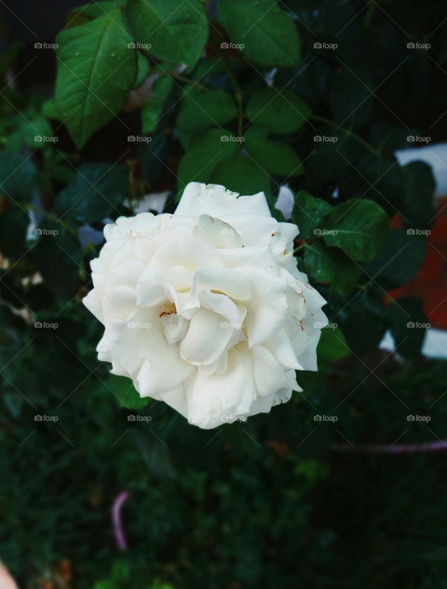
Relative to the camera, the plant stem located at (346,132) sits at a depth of 39 cm.
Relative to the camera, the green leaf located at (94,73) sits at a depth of 30 cm.
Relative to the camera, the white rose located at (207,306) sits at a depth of 26 cm.
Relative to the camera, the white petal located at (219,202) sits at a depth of 28 cm.
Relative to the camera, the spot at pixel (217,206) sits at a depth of 28 cm.
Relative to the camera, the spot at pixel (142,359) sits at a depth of 27 cm.
